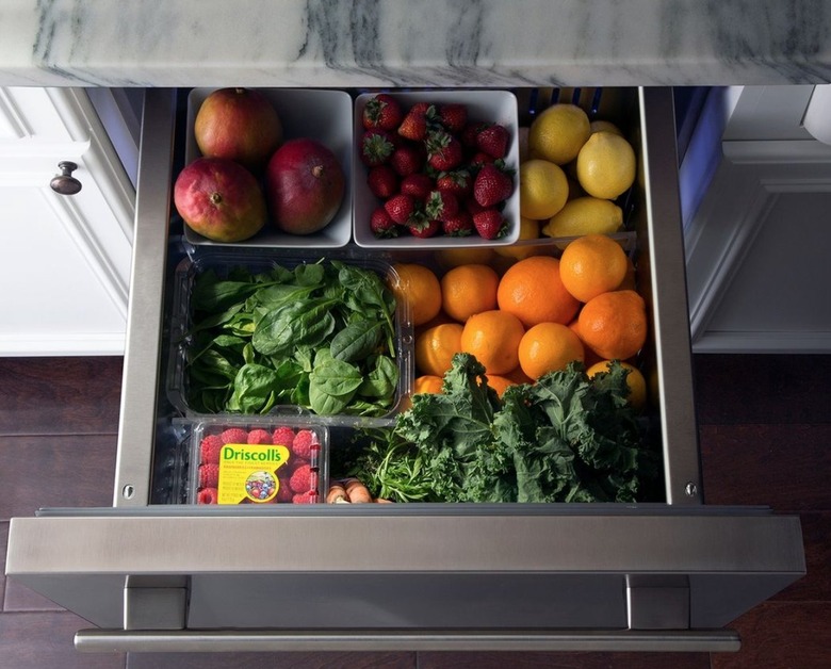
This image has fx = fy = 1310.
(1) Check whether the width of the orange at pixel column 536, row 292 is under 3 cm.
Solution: No
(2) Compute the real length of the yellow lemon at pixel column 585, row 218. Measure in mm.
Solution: 77
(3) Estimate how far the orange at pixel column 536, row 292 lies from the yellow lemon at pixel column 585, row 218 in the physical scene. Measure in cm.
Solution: 9.1
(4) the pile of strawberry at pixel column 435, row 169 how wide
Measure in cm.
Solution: 13.7
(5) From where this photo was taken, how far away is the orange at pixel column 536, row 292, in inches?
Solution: 47.8
